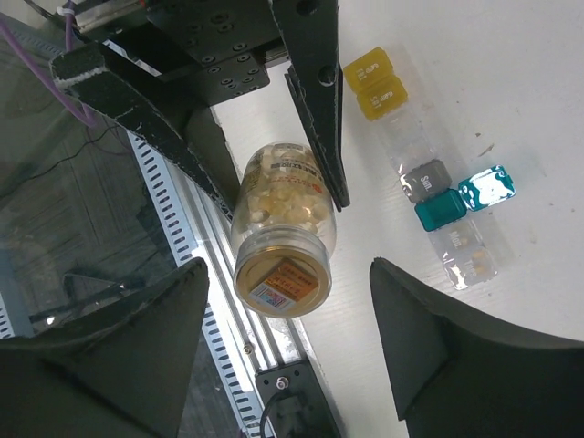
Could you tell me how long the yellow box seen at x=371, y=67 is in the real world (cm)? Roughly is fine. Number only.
4
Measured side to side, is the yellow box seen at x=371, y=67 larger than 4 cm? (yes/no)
No
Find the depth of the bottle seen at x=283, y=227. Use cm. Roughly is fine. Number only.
14
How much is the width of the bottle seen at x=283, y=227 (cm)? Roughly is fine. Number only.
5
